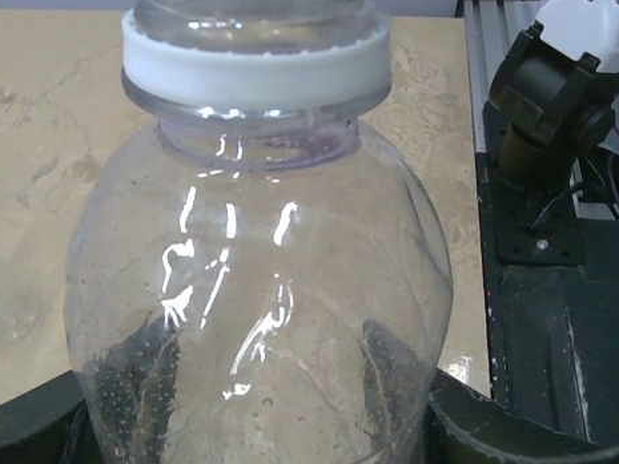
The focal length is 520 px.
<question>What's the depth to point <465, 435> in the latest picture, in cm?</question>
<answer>~7.3 cm</answer>
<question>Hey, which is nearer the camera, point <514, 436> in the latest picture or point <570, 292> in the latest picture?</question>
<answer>point <514, 436> in the latest picture</answer>
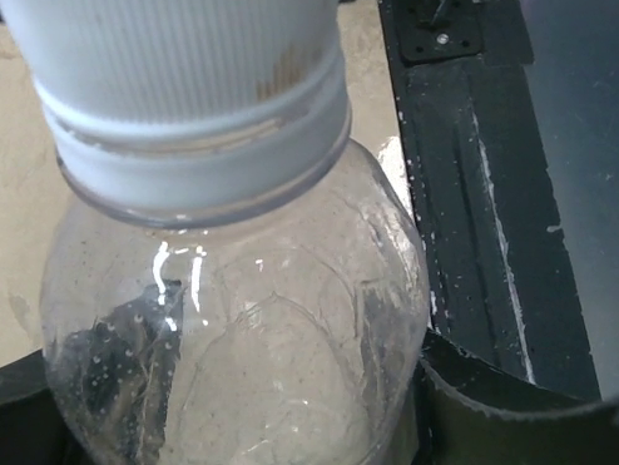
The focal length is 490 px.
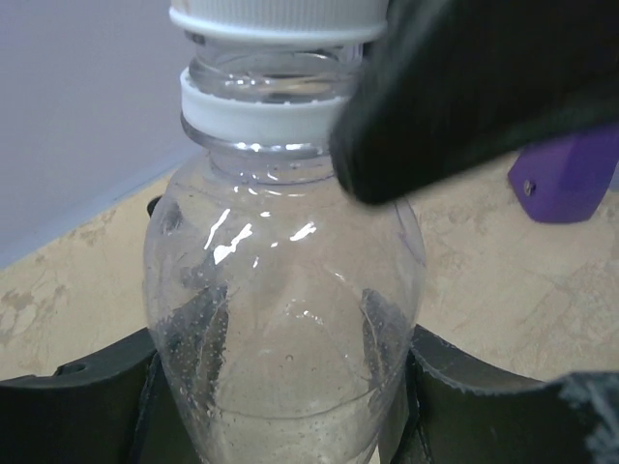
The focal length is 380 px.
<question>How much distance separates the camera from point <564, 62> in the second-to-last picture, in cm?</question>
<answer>~41.5 cm</answer>
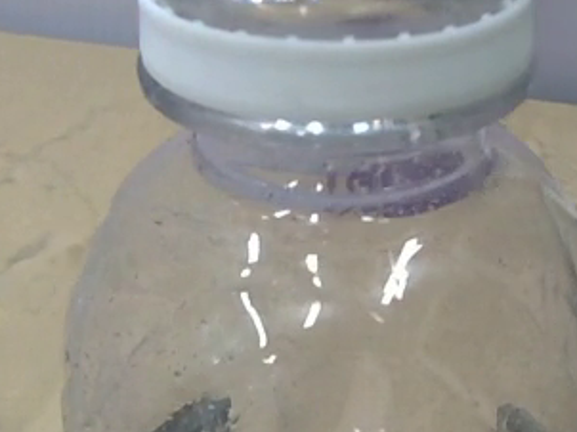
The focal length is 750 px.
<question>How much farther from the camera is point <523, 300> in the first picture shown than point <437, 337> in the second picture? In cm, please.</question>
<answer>32.3 cm</answer>
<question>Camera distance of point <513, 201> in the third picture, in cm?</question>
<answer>~55.8 cm</answer>
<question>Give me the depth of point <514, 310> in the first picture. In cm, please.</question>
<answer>~42.0 cm</answer>
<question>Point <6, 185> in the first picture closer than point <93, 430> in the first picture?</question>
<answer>no</answer>
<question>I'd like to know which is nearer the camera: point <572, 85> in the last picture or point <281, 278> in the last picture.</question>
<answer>point <281, 278> in the last picture</answer>
